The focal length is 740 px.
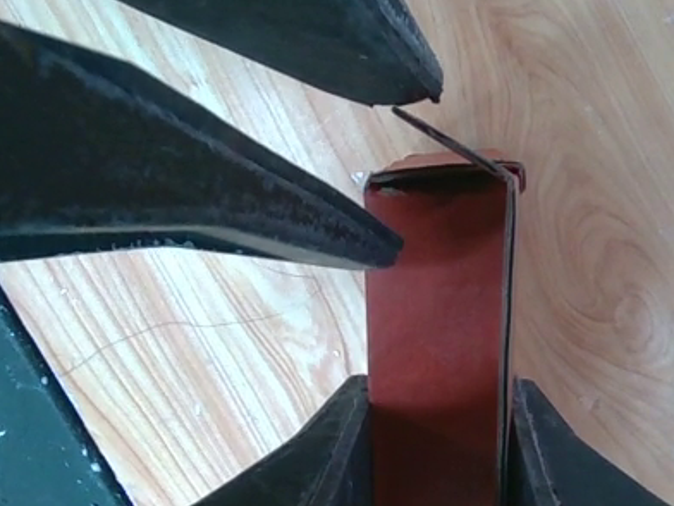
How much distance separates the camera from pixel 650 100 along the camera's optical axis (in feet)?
0.592

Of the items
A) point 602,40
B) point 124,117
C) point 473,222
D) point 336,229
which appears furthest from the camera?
point 602,40

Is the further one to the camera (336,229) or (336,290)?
(336,290)

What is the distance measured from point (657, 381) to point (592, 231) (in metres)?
0.044

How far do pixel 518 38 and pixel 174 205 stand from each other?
148mm

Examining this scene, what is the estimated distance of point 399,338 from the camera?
119mm

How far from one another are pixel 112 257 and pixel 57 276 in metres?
0.020

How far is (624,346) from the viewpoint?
18.9 centimetres

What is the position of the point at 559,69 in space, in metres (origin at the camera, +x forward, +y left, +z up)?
(0.187, -0.057, 0.047)

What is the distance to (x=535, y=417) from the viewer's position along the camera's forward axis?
0.361 feet

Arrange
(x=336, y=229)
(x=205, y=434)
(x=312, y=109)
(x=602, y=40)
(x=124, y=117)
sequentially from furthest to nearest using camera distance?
(x=205, y=434) > (x=312, y=109) > (x=602, y=40) > (x=336, y=229) > (x=124, y=117)

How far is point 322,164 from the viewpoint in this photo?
0.686 feet

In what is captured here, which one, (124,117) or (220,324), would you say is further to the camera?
(220,324)

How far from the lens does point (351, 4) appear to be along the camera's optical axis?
0.282 ft

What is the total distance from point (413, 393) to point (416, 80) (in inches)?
1.95

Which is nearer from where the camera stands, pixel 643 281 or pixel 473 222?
pixel 473 222

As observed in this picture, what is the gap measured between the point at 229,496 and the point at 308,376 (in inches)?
5.21

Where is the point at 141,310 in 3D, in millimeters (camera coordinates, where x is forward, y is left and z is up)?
(232, 58, -18)

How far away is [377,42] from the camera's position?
92mm

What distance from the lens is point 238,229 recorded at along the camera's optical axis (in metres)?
0.073

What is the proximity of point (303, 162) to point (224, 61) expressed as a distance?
3.5cm

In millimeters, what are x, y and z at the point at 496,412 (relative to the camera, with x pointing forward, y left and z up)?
(114, -25, -25)

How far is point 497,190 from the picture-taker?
0.109m
